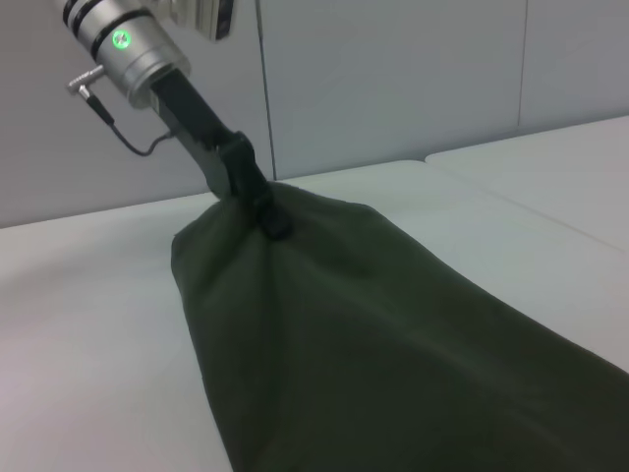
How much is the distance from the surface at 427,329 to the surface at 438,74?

20.3 inches

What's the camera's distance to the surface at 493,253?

21.6 inches

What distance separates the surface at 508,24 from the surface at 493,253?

17.4 inches

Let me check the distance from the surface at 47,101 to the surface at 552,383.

23.2 inches

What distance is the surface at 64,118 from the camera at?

26.8 inches

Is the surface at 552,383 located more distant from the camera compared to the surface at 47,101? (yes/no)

no

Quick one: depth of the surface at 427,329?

16.3 inches

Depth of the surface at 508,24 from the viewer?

33.1 inches

